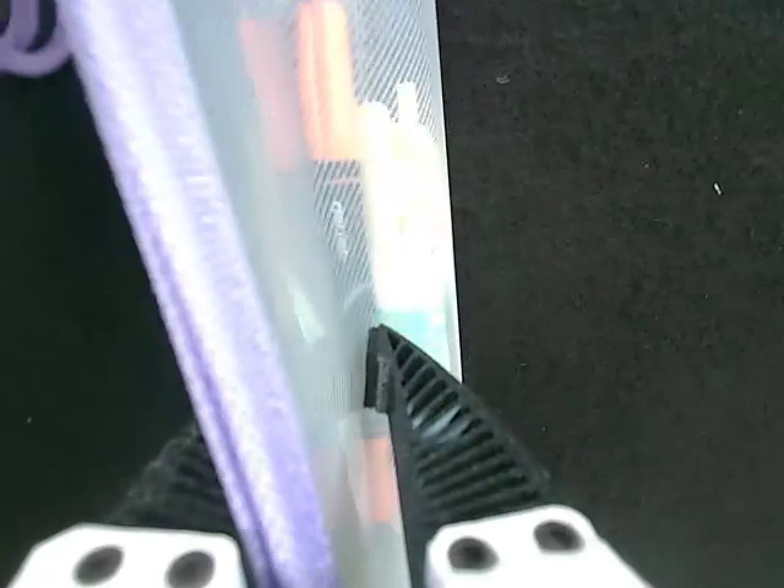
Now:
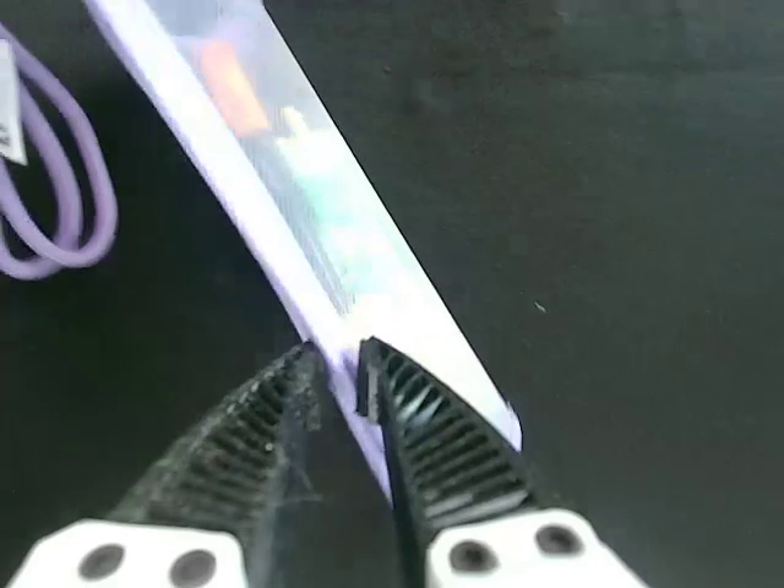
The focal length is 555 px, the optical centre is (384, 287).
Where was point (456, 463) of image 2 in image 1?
on the gripper
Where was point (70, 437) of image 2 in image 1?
[74, 335]
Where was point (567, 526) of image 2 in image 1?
on the gripper
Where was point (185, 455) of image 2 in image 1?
on the gripper
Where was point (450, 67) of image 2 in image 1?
out of view
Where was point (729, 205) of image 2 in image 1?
out of view
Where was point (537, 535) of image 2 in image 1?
on the gripper
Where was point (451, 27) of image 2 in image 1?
out of view
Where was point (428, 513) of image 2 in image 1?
on the gripper
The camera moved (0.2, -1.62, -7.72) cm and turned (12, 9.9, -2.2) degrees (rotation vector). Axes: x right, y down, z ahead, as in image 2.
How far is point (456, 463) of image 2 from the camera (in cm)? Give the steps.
Same point in image 1: it moves with the camera, so can't triangulate
Depth: about 9.9 cm
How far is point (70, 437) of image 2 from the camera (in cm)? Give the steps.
Same point in image 1: (74, 335)
Lens distortion: small
Corrected for the turn = (74, 335) rotated by (-12, -9.9, 2.2) degrees = (-89, 454)
Parallax in x = -89 - 70 = -159 px
Pixels from centre = -89 - 384 = -473 px
Depth = (focal length * move right - pixels from centre * move ahead) / parallax = (555 * 0.2 - (-473) * (-7.72)) / (-159) = (111 - 3651.56) / (-159) = -3540.56 / (-159) = 22.3 cm
